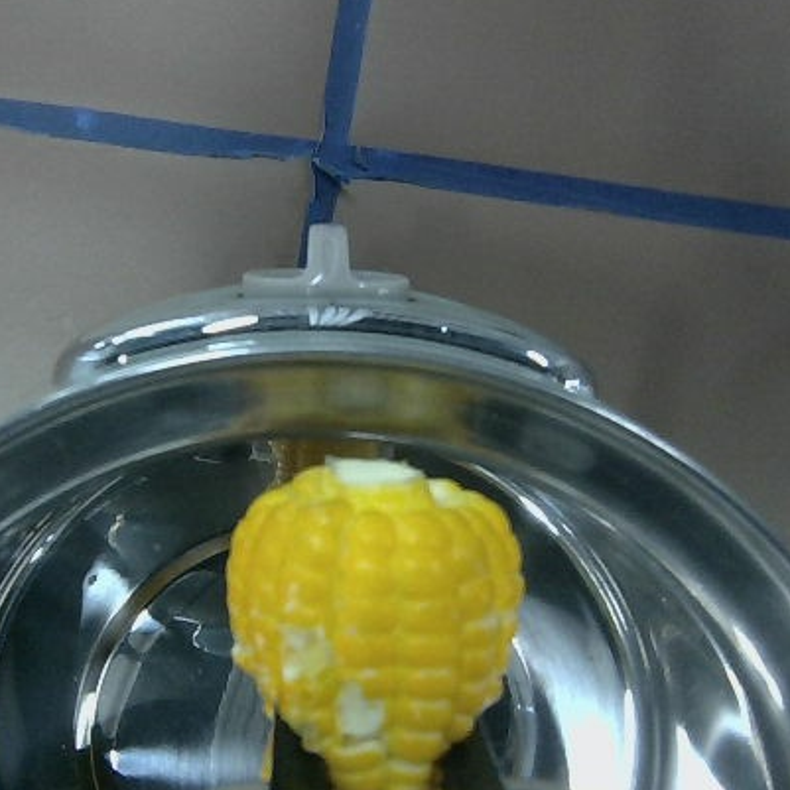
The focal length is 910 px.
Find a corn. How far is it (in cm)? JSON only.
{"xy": [375, 572], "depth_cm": 13.5}
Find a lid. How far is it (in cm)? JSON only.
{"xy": [2, 674], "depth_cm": 24.1}
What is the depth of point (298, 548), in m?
0.140
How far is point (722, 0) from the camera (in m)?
0.284
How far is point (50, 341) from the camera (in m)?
0.295
